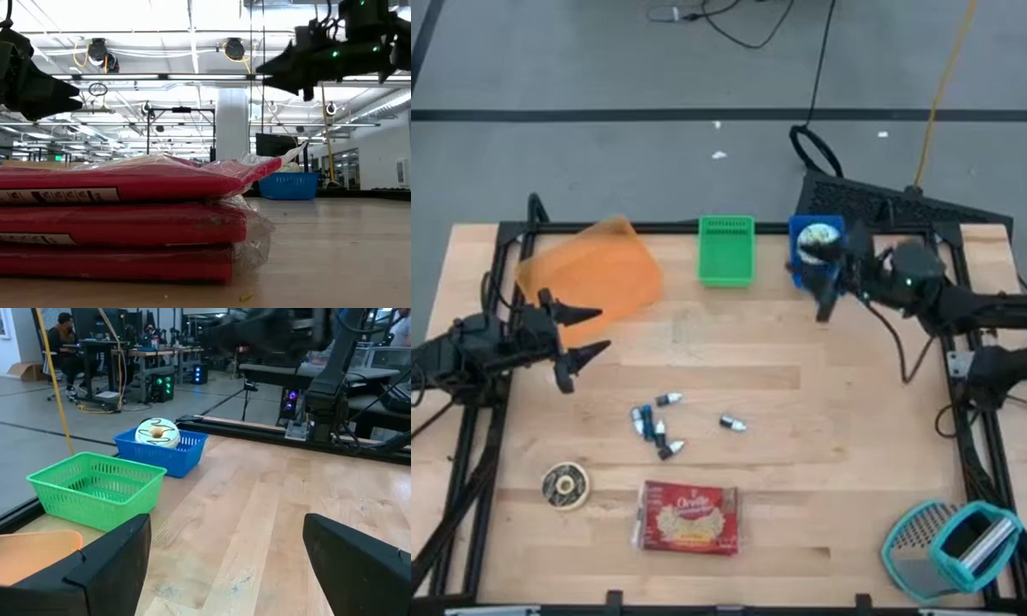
- jaw tips to the blue basket at column 170, row 455 forward along the tool axis: 15.1 in.
- the blue basket at column 170, row 455 L-R distance from jaws: 2.4 in left.
